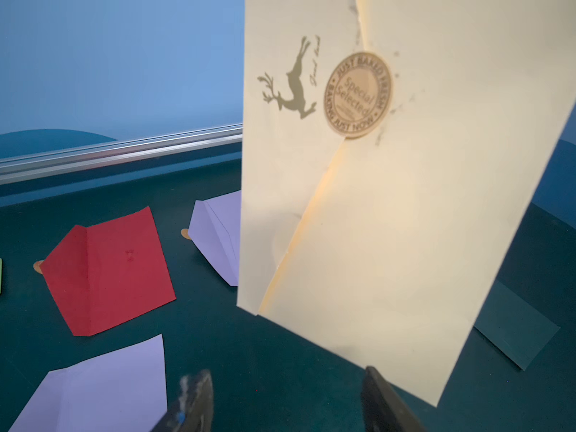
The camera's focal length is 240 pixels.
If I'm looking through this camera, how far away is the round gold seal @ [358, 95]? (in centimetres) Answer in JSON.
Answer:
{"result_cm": 9}
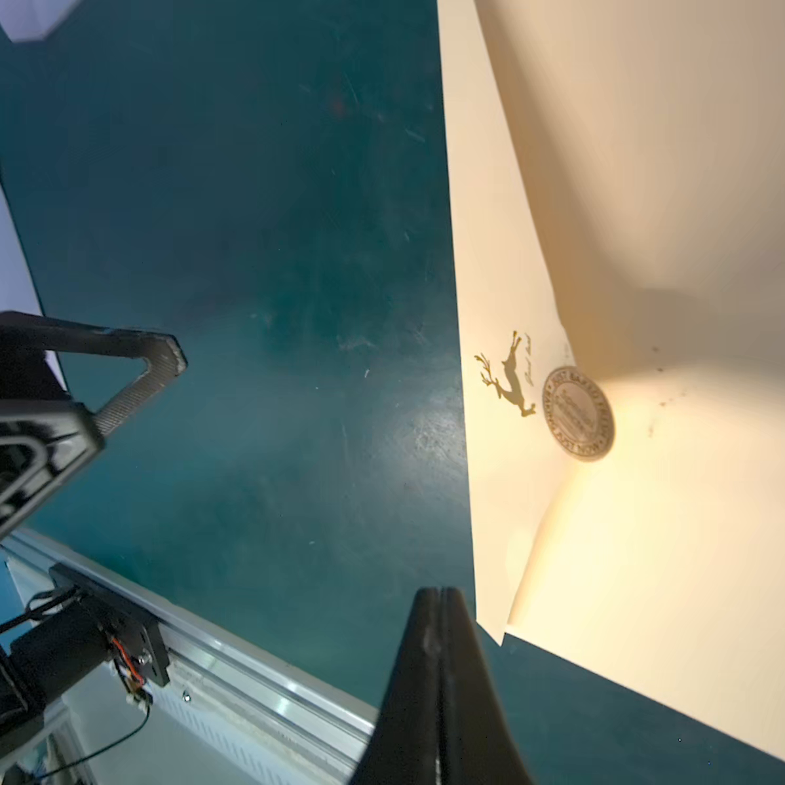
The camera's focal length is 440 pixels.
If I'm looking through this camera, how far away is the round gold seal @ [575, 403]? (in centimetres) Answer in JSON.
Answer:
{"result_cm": 15}
